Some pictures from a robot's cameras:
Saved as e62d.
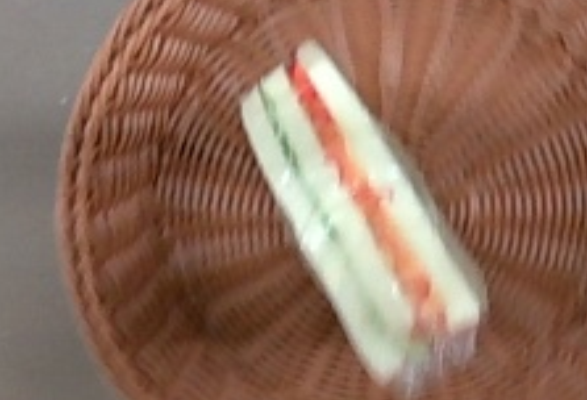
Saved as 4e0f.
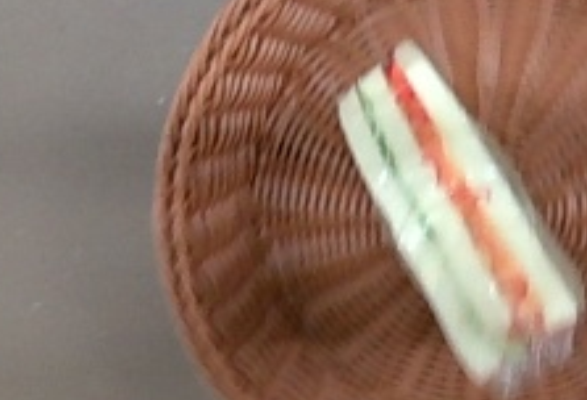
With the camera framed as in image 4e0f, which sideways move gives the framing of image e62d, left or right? right
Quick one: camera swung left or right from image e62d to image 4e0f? left
